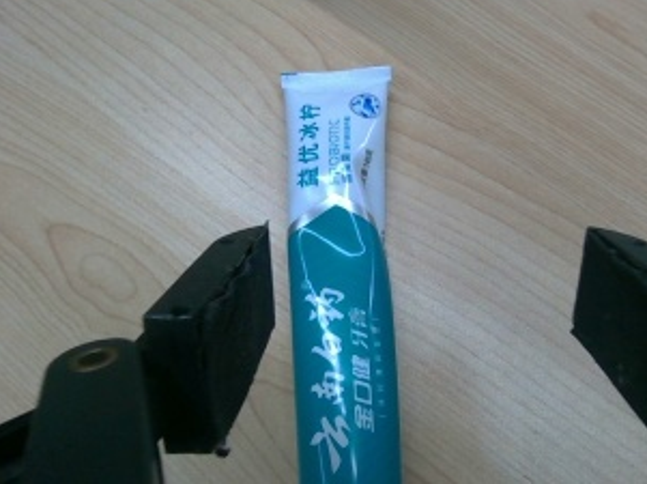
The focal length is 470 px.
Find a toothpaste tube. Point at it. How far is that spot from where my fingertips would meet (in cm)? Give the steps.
Where the fingertips would meet: pixel (420, 252), depth: about 11.2 cm
Toothpaste tube: pixel (344, 291), depth: about 15.4 cm
Ahead = object depth - fingertip depth = 15.4 - 11.2 = 4.2 cm
Right of the fingertips: about -2.2 cm
Down from the fingertips: about 1.5 cm
Distance = sqrt(ahead^2 + right^2 + down^2) = sqrt(4.2^2 + (-2.2)^2 + 1.5^2) = 5.0 cm
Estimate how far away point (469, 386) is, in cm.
16.7
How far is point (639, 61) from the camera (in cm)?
21.8
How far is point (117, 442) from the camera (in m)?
0.05
